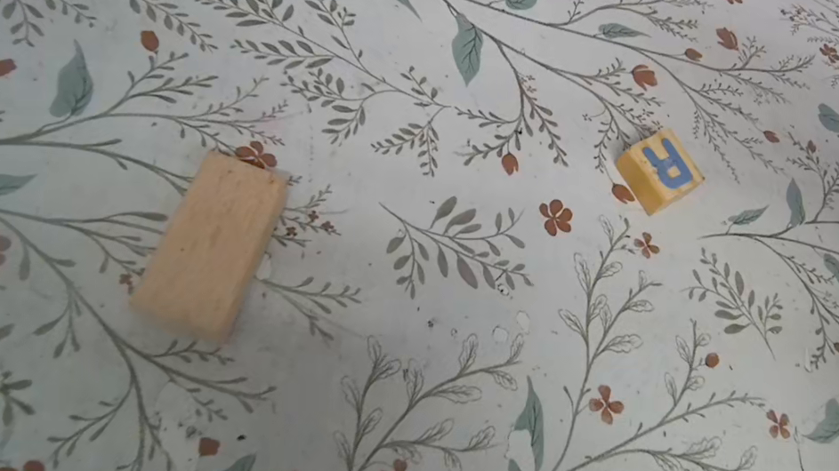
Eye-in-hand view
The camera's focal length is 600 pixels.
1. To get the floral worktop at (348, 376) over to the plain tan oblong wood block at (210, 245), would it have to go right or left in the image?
left
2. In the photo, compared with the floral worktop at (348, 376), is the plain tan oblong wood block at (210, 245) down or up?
up
